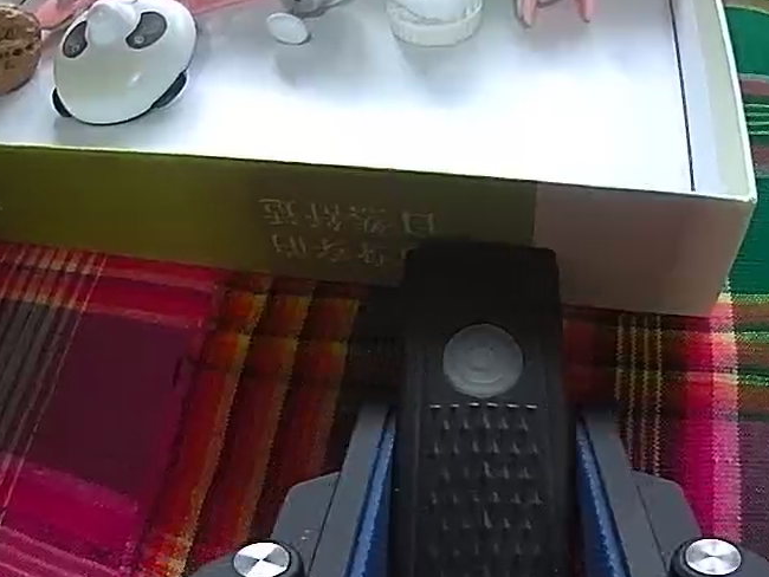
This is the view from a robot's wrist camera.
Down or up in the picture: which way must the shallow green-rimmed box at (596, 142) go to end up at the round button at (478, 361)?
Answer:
down
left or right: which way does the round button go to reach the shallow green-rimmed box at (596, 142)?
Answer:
right
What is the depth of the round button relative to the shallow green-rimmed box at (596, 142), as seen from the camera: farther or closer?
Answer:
closer
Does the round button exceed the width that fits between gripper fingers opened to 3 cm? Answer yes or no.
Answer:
no
